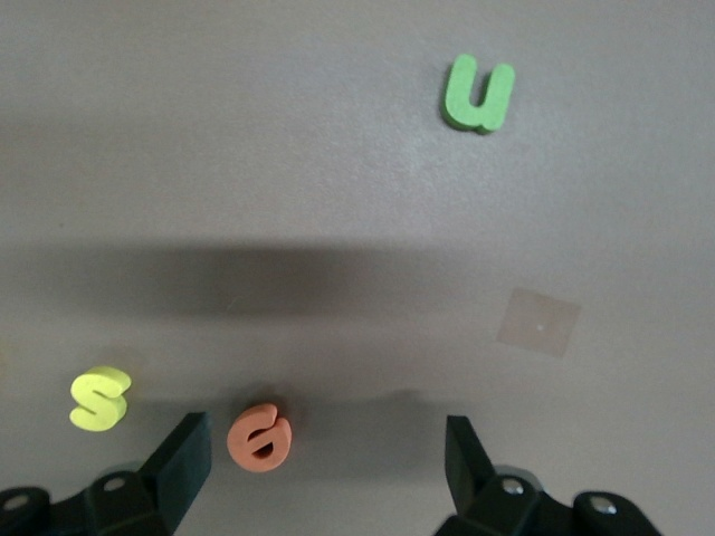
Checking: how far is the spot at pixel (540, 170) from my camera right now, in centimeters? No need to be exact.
17
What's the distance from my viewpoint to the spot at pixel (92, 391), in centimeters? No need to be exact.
17
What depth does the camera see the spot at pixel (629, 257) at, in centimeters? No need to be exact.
18
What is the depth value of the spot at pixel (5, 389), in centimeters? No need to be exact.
18
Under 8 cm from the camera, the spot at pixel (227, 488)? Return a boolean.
false
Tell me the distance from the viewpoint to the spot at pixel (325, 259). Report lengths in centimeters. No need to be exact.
17
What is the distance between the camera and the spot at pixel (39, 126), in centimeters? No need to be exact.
16
